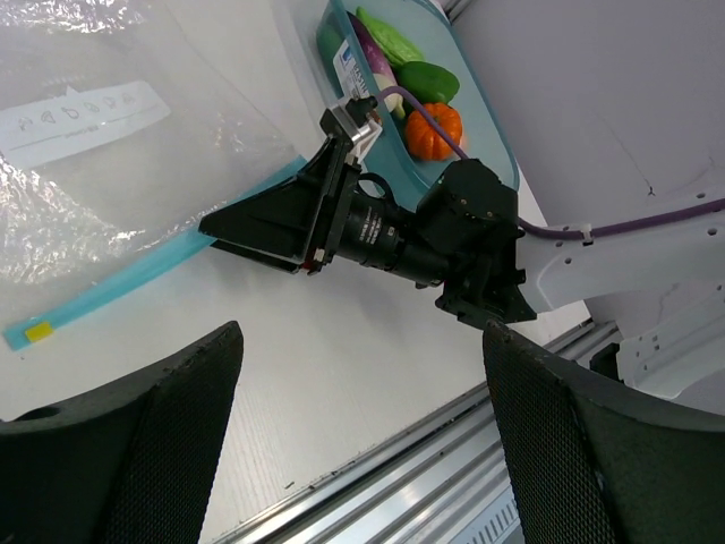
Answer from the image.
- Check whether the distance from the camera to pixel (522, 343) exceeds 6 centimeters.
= Yes.
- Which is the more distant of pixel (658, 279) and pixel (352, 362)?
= pixel (352, 362)
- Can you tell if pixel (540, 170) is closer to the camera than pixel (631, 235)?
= No.
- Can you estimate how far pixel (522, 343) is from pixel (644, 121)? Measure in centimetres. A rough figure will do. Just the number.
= 82
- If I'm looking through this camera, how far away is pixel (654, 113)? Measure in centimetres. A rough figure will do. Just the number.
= 74
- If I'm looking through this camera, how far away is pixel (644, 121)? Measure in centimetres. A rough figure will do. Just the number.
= 75
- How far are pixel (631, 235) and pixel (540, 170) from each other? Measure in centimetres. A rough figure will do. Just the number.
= 62
